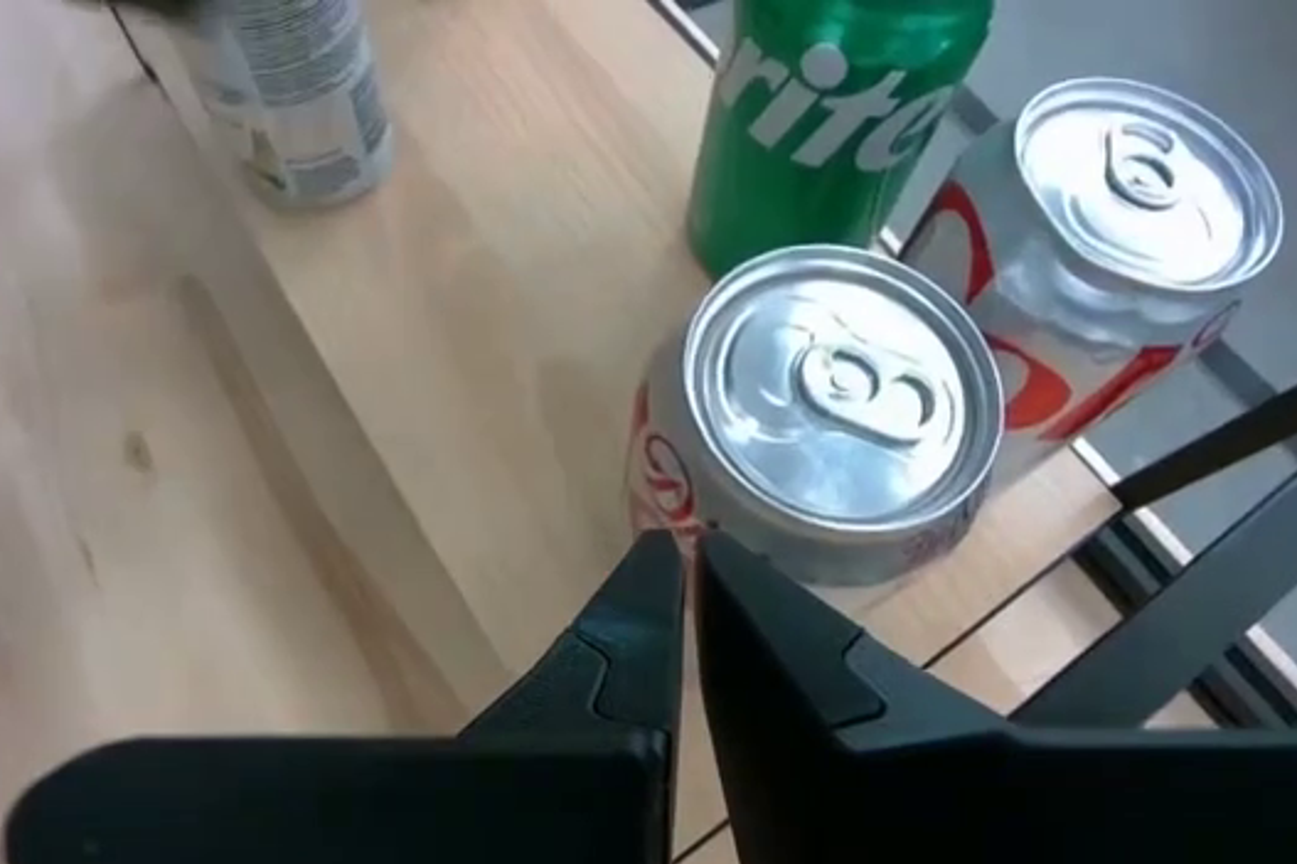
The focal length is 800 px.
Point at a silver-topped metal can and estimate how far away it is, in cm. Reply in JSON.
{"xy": [820, 404], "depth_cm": 13.0}
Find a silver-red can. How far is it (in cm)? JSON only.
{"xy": [1101, 230], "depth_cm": 15.0}
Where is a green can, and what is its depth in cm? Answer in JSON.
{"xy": [842, 70], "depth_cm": 18.9}
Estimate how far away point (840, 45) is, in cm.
18.5
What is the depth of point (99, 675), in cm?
26.1
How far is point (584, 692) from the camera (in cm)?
6.4
